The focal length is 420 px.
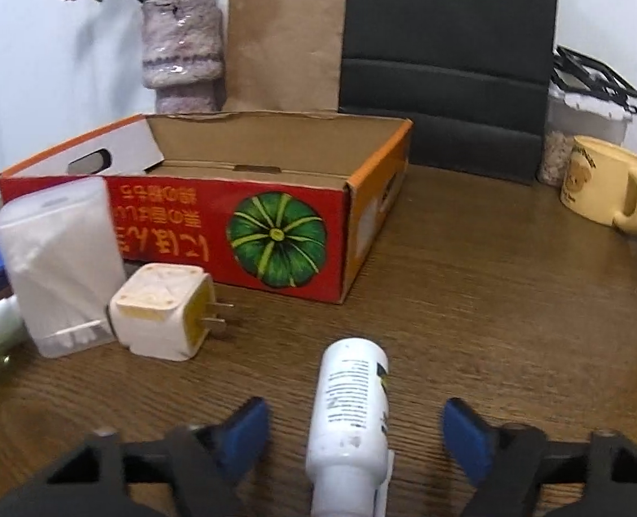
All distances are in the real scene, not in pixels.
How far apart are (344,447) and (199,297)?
11.6cm

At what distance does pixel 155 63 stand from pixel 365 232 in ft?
1.626

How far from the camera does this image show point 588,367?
188 millimetres

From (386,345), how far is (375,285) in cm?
5.7

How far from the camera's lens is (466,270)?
10.87 inches

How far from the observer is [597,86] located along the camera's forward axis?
0.374 metres

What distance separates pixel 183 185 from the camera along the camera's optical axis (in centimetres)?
22.8

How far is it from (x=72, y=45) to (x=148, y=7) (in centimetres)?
40.0

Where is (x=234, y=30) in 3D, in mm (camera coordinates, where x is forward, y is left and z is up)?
(583, 138, 362)

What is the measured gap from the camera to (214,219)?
233 mm

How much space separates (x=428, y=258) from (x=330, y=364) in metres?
0.154

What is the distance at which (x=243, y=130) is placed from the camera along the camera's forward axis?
1.471ft

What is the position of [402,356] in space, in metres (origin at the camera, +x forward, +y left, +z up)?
(0.200, -0.041, -0.048)

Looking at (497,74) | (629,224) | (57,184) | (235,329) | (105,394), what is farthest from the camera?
(497,74)

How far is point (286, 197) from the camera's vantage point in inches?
8.35

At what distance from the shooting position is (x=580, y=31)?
439mm

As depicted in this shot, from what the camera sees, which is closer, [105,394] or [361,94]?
[105,394]

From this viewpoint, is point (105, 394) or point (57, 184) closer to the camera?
point (105, 394)

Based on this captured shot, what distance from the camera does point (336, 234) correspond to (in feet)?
0.703

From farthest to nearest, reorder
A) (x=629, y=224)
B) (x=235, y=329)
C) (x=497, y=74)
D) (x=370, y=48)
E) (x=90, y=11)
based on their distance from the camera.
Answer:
(x=90, y=11)
(x=370, y=48)
(x=497, y=74)
(x=629, y=224)
(x=235, y=329)

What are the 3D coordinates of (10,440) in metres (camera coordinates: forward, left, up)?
(0.145, 0.150, -0.079)

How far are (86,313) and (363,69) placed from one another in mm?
423

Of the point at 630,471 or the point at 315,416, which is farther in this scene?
the point at 315,416
